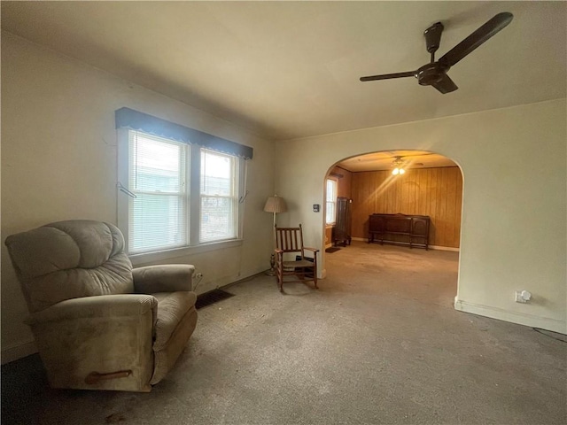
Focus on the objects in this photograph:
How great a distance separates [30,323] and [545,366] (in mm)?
3809

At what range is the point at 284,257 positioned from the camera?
439 centimetres

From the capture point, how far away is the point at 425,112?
9.61ft

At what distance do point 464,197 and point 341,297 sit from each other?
2.08 m

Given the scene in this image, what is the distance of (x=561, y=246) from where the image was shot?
2.50 metres

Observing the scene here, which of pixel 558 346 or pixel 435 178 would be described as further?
pixel 435 178

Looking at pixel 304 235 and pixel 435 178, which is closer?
pixel 304 235

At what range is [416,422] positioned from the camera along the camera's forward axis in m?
1.38

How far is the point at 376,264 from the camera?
16.7 ft

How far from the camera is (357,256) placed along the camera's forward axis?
5.86 meters

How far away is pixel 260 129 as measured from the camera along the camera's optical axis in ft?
12.5

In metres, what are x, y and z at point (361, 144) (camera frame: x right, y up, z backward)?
(1.24, 1.07, -3.67)

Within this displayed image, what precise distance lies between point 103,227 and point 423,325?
3.31 m

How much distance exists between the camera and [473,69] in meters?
2.01

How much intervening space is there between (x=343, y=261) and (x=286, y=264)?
225cm

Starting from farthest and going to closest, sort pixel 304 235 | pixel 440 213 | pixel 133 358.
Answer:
pixel 440 213 → pixel 304 235 → pixel 133 358

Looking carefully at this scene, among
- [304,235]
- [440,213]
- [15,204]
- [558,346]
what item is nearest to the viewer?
[15,204]

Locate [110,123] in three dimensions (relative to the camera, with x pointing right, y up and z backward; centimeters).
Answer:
(-169, 87, -227)

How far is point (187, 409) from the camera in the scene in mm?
1438

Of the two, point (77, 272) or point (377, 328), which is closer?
point (77, 272)

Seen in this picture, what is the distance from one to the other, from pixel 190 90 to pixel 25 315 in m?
2.51

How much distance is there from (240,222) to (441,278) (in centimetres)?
371

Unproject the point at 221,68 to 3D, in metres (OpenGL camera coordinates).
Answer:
(-0.55, 1.30, -2.09)
